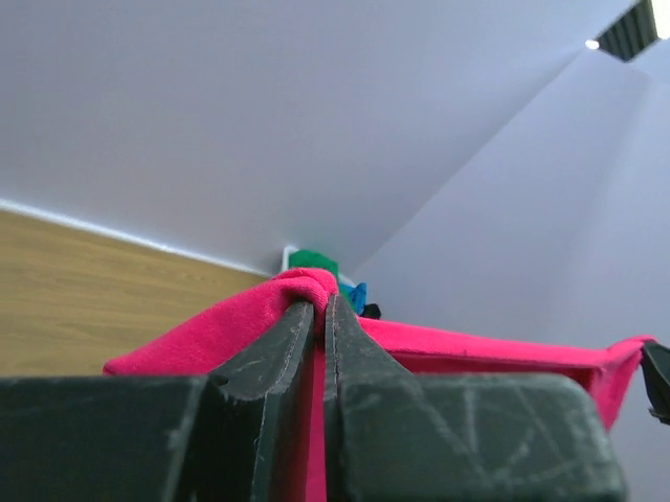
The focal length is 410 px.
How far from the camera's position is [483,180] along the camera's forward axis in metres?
1.04

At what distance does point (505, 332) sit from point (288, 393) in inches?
37.37

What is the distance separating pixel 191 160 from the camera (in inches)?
31.41

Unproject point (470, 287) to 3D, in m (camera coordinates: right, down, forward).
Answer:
(0.326, 0.074, 1.004)

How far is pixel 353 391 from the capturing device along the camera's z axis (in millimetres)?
34

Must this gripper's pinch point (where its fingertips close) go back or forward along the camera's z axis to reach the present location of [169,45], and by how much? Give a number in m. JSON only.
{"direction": "forward", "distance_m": 0.485}

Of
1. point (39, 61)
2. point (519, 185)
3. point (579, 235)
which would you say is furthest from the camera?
point (519, 185)

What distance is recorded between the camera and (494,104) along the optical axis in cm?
95.9

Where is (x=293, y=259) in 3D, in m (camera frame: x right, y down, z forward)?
(-0.115, 0.008, 1.063)

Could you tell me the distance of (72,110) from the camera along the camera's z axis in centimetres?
65.6

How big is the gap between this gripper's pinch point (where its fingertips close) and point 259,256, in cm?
94.2

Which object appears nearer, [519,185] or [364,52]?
[364,52]

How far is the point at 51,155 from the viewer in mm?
696

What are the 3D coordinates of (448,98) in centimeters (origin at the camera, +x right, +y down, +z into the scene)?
(24.5, -35.0, 90.3)

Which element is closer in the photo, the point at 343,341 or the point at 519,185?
the point at 343,341

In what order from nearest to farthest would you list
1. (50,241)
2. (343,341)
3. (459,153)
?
(343,341) → (50,241) → (459,153)

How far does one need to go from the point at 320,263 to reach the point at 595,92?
74.6 centimetres

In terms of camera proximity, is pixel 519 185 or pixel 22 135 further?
pixel 519 185

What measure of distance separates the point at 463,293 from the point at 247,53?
28.10 inches

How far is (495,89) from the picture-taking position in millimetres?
927

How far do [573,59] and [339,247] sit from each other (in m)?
0.73

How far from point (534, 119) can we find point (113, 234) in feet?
3.23

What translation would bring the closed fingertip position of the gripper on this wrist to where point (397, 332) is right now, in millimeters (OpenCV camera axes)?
(34, 20, 48)

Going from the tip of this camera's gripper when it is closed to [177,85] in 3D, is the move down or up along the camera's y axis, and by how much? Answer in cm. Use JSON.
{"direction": "up", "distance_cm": 30.5}

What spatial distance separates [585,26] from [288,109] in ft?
2.21

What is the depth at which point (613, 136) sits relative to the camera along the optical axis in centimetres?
84.3

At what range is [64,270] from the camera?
2.337ft
